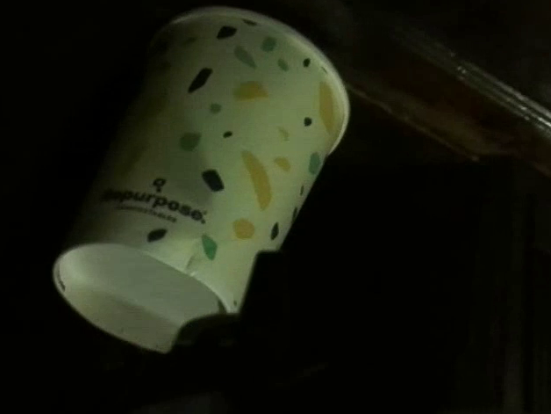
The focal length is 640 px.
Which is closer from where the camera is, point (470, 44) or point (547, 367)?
point (547, 367)

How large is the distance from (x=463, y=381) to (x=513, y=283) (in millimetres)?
42

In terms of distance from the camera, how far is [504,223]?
0.807 feet

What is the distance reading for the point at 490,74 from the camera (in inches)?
9.73

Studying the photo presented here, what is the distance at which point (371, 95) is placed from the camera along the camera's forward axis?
26.3cm

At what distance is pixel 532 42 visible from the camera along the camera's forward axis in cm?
23.2

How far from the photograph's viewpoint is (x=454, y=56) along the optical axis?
0.24 metres

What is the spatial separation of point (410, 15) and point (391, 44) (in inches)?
0.51

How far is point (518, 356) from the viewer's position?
0.681 feet

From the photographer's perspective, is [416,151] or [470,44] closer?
[470,44]

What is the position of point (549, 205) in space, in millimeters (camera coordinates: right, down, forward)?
(114, -1, 257)

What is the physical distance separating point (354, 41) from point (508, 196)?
8.8cm

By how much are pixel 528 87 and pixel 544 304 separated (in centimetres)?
8.6

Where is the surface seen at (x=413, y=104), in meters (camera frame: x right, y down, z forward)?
(0.057, -0.043, 0.262)

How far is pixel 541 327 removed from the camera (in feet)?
0.71

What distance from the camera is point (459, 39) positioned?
0.24 m

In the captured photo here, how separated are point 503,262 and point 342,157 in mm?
89

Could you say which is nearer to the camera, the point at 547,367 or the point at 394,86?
the point at 547,367

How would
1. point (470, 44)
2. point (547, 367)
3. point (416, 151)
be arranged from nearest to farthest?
point (547, 367)
point (470, 44)
point (416, 151)

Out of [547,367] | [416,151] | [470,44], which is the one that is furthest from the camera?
[416,151]

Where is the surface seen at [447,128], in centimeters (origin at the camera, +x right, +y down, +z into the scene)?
(7.3, -3.3, 26.7)

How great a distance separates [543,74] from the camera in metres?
0.24
